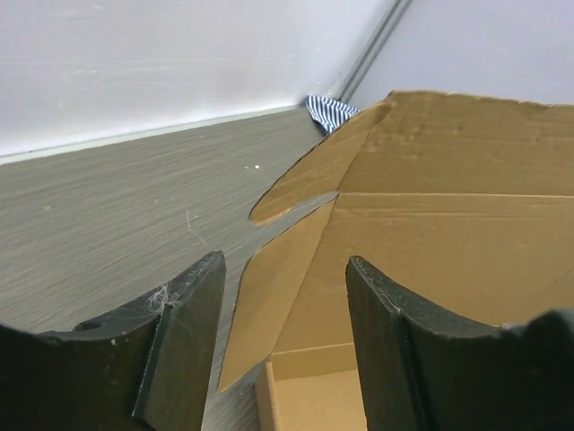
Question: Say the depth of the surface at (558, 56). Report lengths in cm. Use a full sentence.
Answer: The camera sees the surface at (558, 56) at a depth of 62.7 cm.

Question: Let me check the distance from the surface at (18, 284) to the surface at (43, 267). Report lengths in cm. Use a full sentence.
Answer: Measured point to point, the surface at (18, 284) and the surface at (43, 267) are 2.3 cm apart.

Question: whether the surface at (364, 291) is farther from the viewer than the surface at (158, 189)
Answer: No.

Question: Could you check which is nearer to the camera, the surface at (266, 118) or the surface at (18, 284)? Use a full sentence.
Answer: Between the surface at (266, 118) and the surface at (18, 284), the one that comes first in depth is the surface at (18, 284).

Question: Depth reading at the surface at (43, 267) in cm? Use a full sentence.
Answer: The surface at (43, 267) lies at roughly 31.3 cm from the camera.

